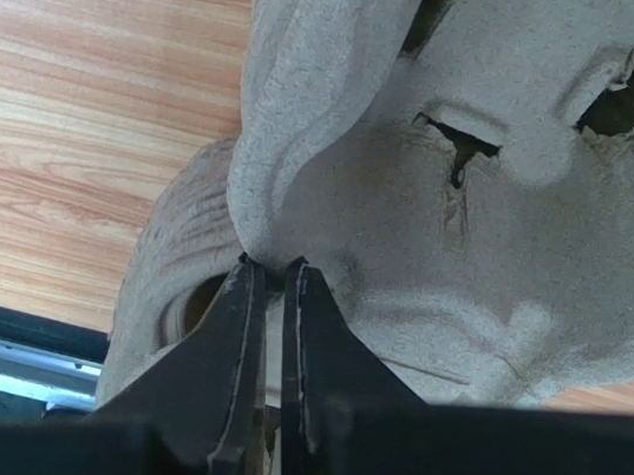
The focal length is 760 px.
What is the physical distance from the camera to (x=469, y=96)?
0.596 feet

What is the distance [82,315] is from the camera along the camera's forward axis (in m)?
0.316

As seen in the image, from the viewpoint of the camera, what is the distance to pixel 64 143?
0.268 metres

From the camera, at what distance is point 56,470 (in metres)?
0.033

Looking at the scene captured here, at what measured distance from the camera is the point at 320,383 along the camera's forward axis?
8.8 cm

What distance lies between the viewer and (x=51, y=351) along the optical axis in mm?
336

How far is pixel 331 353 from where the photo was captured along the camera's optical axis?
0.098m

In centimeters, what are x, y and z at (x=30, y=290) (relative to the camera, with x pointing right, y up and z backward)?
(-11.8, -2.2, -30.8)

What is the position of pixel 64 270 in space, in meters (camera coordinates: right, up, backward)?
(-0.102, -0.013, -0.302)

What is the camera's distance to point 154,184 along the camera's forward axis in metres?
0.278

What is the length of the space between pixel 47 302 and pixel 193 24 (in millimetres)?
139

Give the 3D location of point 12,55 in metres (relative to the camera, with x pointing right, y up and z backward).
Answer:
(-0.103, 0.062, -0.248)

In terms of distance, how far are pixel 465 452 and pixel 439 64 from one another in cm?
15.6

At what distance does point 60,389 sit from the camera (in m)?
0.342
